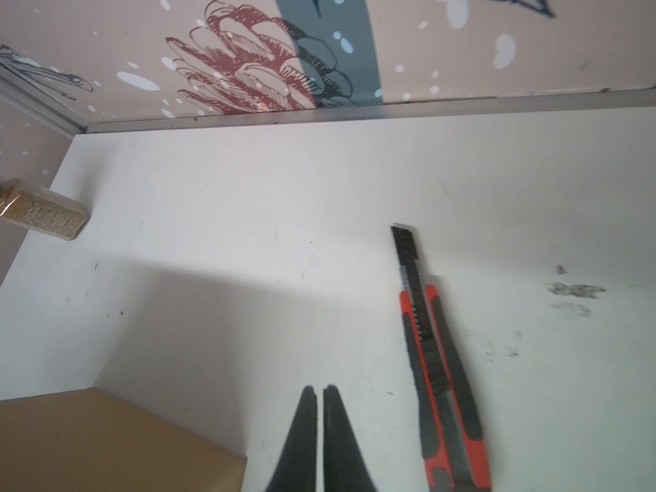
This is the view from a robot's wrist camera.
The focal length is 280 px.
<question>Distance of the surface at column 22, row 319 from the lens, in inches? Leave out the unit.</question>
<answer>16.2</answer>
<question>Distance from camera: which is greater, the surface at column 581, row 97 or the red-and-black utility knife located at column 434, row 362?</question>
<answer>surface at column 581, row 97</answer>
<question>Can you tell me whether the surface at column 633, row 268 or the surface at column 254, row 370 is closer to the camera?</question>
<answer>surface at column 633, row 268</answer>
